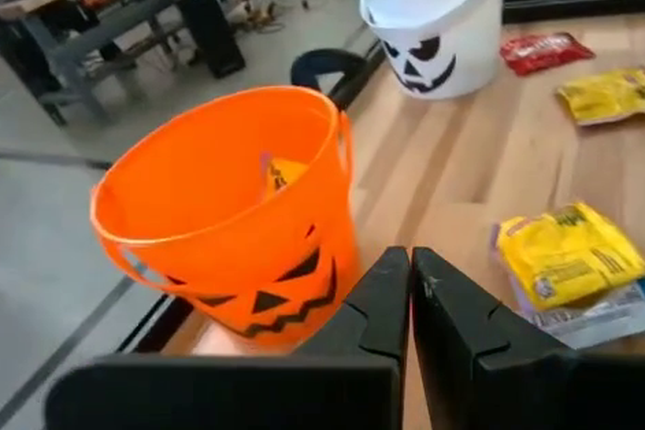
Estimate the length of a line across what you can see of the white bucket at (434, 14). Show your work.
Physical size ≈ 13.3 cm
Opposite edges: (364, 21), (501, 21)
Size in pixels = 501 - 364 = 137 px
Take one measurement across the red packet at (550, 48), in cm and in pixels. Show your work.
Physical size ≈ 7.9 cm
Opposite edges: (503, 61), (577, 41)
Size in pixels = √((577 - 503)² + (61 - 41)²) = 77 px
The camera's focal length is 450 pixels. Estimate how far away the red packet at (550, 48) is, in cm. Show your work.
Depth = focal length × physical size / size in pixels = 450 × 7.9 / 77 = 46.2 cm
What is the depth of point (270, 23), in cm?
379.7
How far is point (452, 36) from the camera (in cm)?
40.8
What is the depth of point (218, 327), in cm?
30.5
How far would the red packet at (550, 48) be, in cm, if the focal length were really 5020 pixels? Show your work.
Depth = focal length × physical size / size in pixels = 5020 × 7.9 / 77 = 515.0 cm
